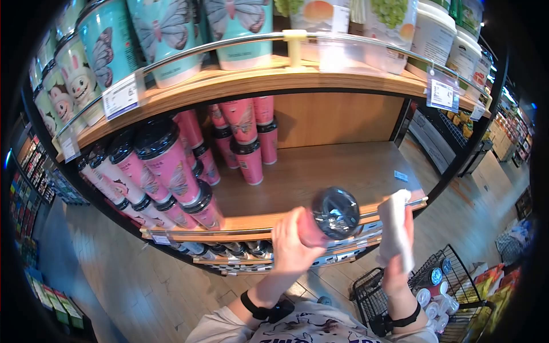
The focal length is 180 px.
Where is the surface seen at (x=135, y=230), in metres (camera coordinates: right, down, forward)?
(-0.518, 0.205, 0.469)

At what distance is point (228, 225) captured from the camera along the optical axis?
50.4 centimetres

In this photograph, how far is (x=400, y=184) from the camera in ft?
1.83

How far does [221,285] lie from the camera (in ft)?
4.28

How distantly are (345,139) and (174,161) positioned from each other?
0.64 m

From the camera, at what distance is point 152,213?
0.41m

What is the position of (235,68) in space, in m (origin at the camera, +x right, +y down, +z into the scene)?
(-0.043, -0.113, 0.161)

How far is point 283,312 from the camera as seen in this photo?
11.72 inches

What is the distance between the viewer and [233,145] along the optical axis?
0.48 meters

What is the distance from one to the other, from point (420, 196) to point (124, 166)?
2.922ft

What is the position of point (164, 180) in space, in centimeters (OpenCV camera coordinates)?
(-20.1, 1.1, 27.1)

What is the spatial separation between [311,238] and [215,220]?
0.28 m

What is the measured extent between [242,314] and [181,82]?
41.2 centimetres

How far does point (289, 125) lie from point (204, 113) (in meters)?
0.31

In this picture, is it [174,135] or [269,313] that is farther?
[269,313]

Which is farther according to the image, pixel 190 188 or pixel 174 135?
pixel 190 188

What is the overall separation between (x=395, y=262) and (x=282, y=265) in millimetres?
194

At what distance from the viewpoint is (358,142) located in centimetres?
70.7

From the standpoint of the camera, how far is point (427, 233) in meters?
1.64

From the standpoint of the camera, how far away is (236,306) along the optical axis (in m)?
0.29
